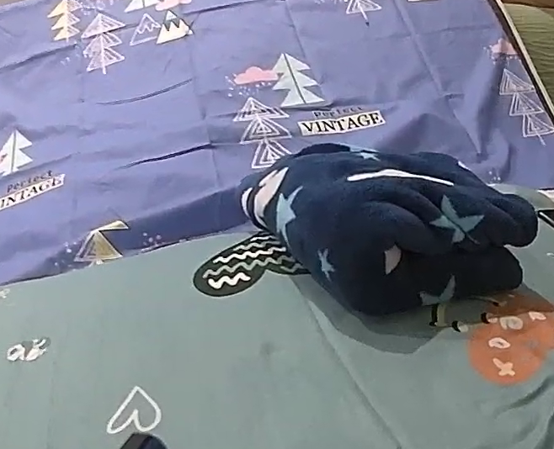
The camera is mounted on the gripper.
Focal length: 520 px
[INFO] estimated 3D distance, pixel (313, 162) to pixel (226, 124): 0.407 m
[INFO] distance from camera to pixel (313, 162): 0.527 m
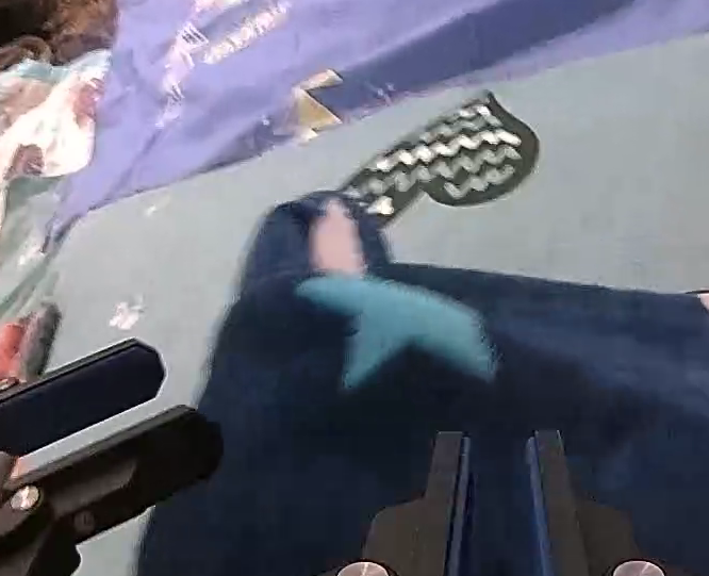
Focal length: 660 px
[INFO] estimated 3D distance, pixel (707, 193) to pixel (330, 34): 0.513 m
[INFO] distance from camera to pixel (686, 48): 0.397 m
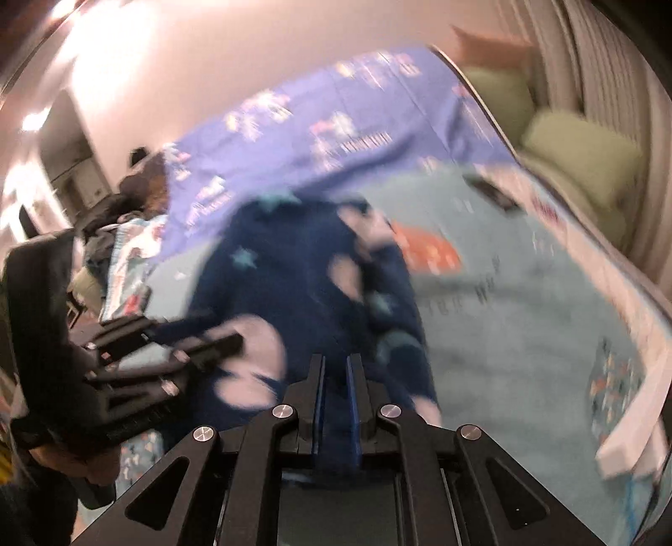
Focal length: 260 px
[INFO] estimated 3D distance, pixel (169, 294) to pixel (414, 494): 0.547 m
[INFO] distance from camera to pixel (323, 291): 0.145 m
